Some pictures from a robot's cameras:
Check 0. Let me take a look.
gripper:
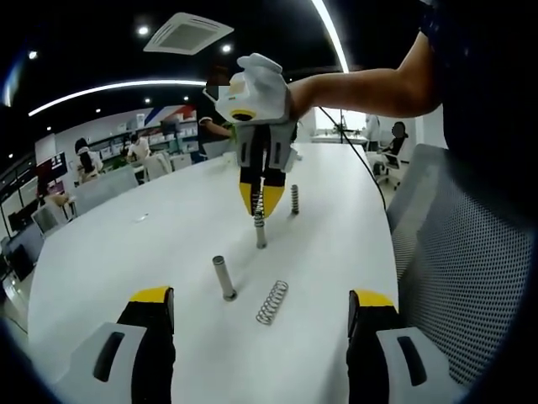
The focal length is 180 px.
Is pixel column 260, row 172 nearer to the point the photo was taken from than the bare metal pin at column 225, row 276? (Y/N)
N
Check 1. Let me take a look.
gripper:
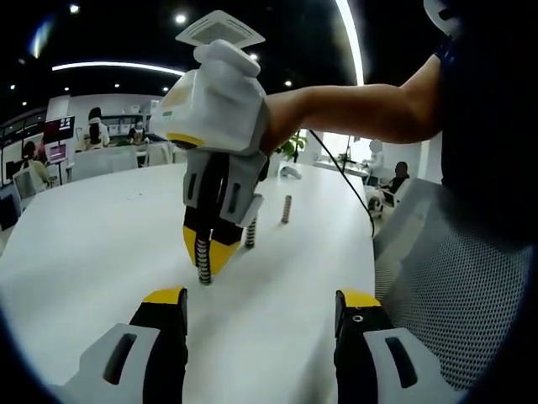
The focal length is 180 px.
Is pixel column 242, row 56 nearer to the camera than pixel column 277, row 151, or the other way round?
Pixel column 242, row 56, it seems.
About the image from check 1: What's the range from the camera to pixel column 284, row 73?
It's 336.3 centimeters away.
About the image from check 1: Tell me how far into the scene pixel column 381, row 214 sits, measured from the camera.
306.3 centimeters.
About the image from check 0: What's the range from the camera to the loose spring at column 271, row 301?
The camera is 17.7 centimeters from the loose spring at column 271, row 301.
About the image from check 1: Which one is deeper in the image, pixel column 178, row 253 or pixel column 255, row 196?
Looks like pixel column 178, row 253.
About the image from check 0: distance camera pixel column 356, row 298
8.7 centimeters, roughly.
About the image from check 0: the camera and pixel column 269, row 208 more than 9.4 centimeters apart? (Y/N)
Y
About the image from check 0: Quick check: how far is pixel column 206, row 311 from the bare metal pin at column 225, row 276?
About 5.2 centimeters, straight-line.
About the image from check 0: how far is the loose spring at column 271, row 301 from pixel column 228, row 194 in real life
Estimated: 39.2 centimeters.
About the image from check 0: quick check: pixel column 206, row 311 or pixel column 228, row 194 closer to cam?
Pixel column 206, row 311 is nearer the lens.
